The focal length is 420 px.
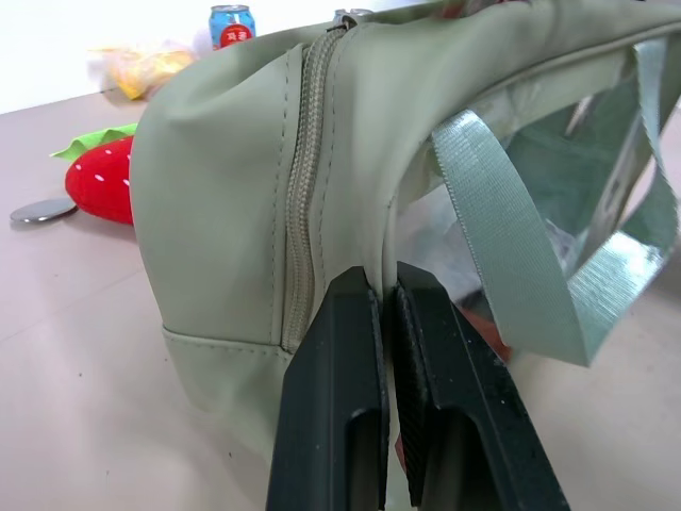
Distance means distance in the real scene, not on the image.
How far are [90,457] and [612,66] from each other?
0.760ft

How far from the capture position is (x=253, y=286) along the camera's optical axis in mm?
123

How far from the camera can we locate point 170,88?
11.5 centimetres

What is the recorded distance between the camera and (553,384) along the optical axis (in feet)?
0.651

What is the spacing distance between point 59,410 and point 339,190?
16.9cm

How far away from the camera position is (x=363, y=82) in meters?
0.096

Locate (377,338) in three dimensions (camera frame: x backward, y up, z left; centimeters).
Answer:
(-6.8, -1.3, -0.6)

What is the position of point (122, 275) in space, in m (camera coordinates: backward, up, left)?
(-0.253, -0.012, 0.134)

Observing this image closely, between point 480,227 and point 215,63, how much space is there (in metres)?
0.085

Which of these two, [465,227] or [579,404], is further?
[579,404]

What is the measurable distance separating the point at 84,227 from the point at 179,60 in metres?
0.310

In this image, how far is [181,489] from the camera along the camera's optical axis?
0.511ft

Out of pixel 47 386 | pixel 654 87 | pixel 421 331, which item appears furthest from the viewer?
pixel 47 386

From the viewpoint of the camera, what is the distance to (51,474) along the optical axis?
159mm

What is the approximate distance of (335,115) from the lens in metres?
0.101

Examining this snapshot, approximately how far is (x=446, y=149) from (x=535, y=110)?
0.037 metres

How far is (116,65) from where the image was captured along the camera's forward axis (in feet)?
1.632

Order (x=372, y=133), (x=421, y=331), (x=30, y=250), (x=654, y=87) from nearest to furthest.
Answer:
1. (x=421, y=331)
2. (x=372, y=133)
3. (x=654, y=87)
4. (x=30, y=250)

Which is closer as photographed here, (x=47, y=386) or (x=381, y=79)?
(x=381, y=79)

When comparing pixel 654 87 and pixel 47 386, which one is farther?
pixel 47 386

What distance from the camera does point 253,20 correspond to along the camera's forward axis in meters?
0.565

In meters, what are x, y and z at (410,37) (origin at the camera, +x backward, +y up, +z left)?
(-0.101, 0.053, -0.016)

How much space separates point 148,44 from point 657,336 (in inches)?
24.76
